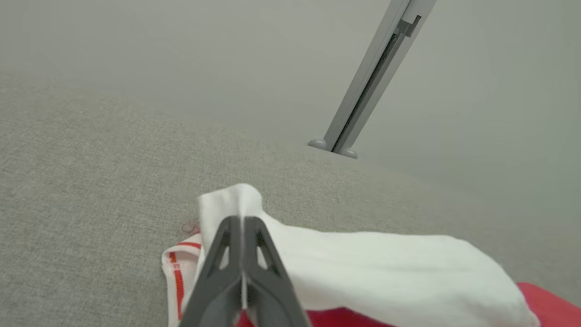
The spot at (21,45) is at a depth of 23.1 inches.
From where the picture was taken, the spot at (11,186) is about 6.7 inches away.
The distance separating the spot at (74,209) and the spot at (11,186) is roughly 1.6 inches.
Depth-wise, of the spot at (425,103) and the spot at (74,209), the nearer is the spot at (74,209).
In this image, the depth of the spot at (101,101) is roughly 11.8 inches.
